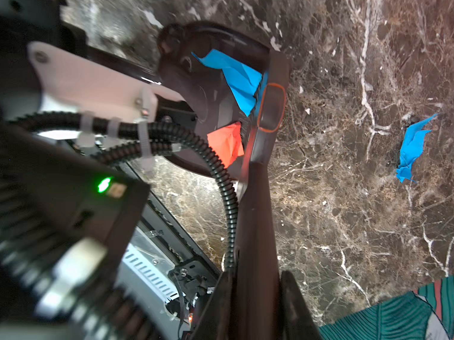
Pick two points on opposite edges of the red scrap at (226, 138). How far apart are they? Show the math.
True size ≈ 4.6 cm
Edge pixels: (221, 127), (236, 159)
Size in the image = √((236 − 221)² + (159 − 127)²) = 35 px
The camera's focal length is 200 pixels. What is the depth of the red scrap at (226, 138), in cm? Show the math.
Distance = focal length × true size / size in the image = 200 × 4.6 / 35 = 26.3 cm
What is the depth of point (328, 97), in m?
0.27
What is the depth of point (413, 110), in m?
0.28
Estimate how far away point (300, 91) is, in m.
0.26
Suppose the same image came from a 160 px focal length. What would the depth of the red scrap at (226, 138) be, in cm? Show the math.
Distance = focal length × true size / size in the image = 160 × 4.6 / 35 = 21.0 cm
